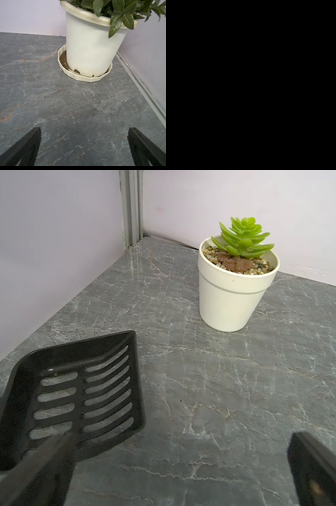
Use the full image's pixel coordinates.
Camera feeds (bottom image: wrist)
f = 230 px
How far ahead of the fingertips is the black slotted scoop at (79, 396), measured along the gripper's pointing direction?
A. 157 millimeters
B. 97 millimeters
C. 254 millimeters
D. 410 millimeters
B

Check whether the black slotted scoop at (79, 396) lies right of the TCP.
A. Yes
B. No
B

